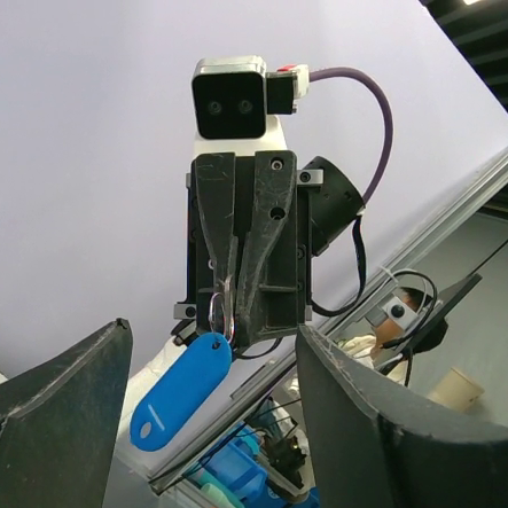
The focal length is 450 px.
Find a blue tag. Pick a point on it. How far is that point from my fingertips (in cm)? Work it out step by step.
Where the fingertips would meet: at (210, 332), depth ≈ 14.9 cm
Blue tag: at (163, 412), depth ≈ 15.0 cm
Forward = object depth - fingertip depth = 15.0 - 14.9 = 0.1 cm
Right of the fingertips ≈ -1.6 cm
Down from the fingertips ≈ 2.7 cm
Total distance = √(forward² + right² + down²) = √(0.1² + (-1.6)² + 2.7²) = 3.1 cm
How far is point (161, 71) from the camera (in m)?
0.700
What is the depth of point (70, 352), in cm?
11.4
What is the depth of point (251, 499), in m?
1.146
